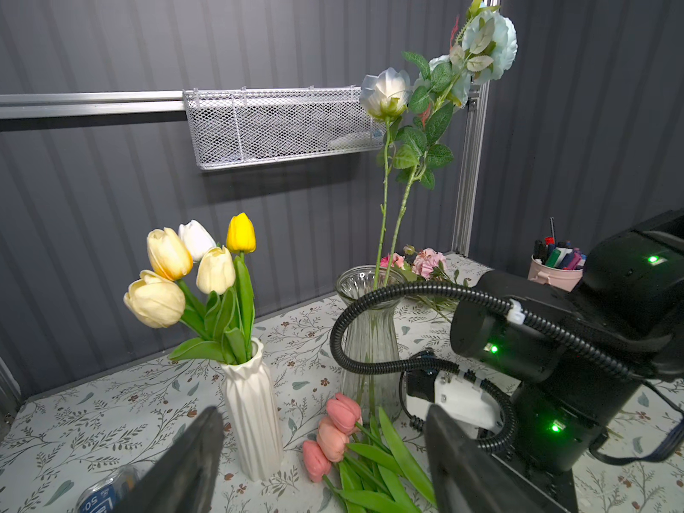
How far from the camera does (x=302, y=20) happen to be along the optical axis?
21.70 inches

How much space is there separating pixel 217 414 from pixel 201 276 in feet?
0.63

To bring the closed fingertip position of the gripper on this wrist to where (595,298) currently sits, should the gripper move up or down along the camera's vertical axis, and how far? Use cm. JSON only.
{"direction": "up", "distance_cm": 2.2}

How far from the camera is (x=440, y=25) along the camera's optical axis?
2.356 ft

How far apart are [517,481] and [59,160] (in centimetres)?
69.5

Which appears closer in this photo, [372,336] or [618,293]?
[618,293]

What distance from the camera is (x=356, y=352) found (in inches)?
15.92

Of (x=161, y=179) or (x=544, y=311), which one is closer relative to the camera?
(x=544, y=311)

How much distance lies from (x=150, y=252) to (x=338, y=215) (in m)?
0.54

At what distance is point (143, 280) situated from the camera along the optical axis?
203 mm

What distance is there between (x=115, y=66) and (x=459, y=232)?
0.95 metres

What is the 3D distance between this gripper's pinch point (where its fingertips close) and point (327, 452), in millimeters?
322

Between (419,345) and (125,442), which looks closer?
(125,442)

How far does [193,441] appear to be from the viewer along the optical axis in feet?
0.24

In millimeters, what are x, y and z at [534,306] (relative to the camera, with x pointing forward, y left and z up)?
(217, -137, -34)

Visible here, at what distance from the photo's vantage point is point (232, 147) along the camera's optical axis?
1.560 feet

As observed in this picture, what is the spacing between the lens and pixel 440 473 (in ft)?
0.28

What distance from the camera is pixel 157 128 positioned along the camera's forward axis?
1.590 feet

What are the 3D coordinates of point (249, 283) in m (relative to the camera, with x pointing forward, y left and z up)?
(0.316, 0.105, -0.029)

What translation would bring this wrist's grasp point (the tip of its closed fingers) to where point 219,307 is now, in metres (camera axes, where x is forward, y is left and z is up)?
(0.175, 0.112, 0.004)

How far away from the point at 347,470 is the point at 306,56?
0.67 metres

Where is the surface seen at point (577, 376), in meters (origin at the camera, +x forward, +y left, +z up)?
(0.215, -0.164, -0.079)

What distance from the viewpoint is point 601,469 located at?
394mm

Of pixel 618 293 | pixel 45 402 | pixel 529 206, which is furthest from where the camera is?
pixel 529 206

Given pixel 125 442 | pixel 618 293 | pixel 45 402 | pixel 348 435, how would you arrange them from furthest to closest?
1. pixel 45 402
2. pixel 125 442
3. pixel 348 435
4. pixel 618 293

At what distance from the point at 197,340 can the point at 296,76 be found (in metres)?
0.52

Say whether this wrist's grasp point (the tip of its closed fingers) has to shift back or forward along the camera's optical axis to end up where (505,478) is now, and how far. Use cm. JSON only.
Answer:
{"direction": "back", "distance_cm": 2.7}
